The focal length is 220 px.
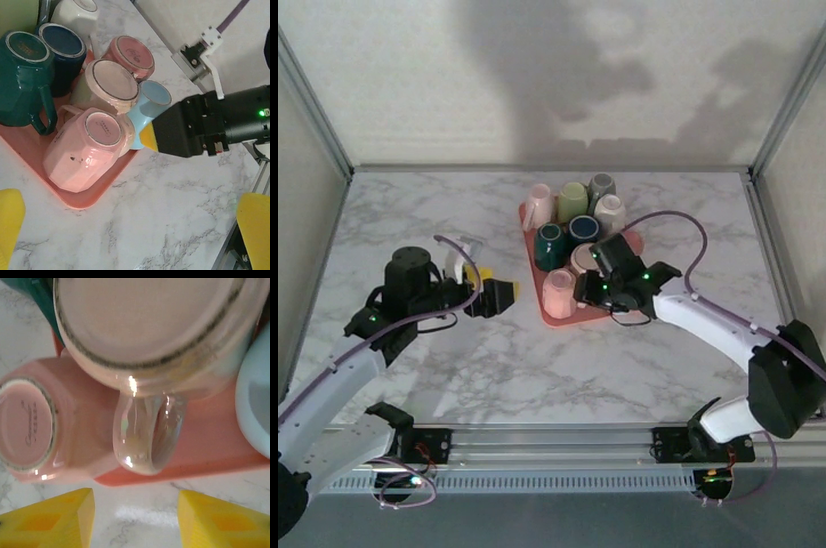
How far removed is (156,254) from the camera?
0.337 m

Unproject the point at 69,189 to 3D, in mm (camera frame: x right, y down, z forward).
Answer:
(-87, 73, 290)

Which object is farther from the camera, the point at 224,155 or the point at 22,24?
the point at 224,155

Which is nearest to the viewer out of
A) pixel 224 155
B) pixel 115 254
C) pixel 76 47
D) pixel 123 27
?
pixel 115 254

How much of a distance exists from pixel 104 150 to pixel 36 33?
20.6cm

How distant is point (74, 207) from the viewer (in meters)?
0.292

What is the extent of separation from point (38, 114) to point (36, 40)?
10.7 centimetres

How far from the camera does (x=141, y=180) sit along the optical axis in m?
0.391

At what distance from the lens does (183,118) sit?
23.1 cm

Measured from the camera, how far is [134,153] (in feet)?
1.323

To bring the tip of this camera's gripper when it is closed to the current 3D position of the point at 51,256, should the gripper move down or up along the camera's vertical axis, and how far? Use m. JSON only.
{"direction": "down", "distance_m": 0.116}

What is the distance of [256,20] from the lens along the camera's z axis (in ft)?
2.017

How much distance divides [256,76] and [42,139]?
2.070 ft

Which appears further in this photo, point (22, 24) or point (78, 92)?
point (22, 24)

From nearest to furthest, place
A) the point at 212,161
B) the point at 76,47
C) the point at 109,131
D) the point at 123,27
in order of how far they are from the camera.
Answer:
the point at 109,131 → the point at 76,47 → the point at 212,161 → the point at 123,27

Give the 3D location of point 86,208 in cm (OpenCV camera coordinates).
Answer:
(-6.9, 10.5, 31.2)

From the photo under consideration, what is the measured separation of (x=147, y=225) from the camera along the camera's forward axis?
0.354 meters

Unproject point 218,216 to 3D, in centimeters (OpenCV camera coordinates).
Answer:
(17.3, 16.9, 45.7)

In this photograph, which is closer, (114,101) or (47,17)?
(114,101)

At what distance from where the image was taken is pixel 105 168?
0.256 meters

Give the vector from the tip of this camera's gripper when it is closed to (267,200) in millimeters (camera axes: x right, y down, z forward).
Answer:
(51, -5, -13)

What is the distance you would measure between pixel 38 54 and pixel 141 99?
0.506 ft

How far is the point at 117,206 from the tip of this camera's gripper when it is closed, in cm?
26.0

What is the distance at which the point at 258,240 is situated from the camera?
0.081m

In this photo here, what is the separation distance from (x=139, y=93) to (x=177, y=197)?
21.1 cm

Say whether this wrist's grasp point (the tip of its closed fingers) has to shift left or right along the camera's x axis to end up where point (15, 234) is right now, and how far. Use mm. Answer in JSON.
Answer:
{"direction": "left", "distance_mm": 47}

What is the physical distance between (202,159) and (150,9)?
58.9 cm
